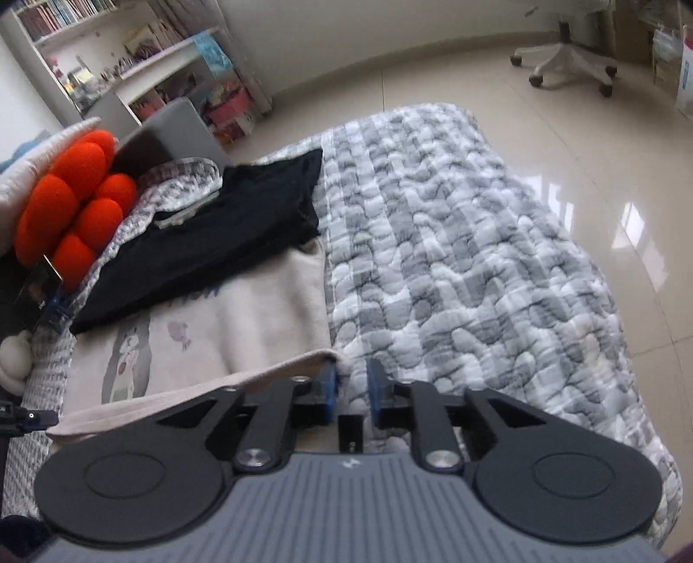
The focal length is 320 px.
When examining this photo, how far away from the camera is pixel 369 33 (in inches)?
58.42

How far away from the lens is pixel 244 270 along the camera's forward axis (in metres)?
0.26

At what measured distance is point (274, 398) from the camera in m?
0.08

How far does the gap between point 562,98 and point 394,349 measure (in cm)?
135.2

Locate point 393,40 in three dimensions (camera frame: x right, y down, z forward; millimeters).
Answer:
(270, -1482, 1506)

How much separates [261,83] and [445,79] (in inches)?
46.90

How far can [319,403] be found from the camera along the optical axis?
0.288 feet

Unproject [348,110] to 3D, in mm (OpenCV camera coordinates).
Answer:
(2, -871, 1419)

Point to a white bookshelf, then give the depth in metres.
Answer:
[131, 56], 1.168 metres

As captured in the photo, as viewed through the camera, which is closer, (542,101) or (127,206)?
(127,206)

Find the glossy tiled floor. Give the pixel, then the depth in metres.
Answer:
(606,174), 0.650 metres

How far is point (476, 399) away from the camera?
7.9 cm

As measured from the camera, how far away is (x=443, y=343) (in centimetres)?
16.7

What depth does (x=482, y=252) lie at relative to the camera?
0.19m

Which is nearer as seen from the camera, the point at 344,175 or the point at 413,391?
the point at 413,391

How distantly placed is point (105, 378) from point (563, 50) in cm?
175.4

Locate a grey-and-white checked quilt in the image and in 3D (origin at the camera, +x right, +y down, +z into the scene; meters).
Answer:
[454,269], at (0.065, -0.011, 0.192)

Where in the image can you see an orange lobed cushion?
[74,208]

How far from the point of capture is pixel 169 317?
277 mm

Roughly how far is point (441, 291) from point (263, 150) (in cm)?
156.5
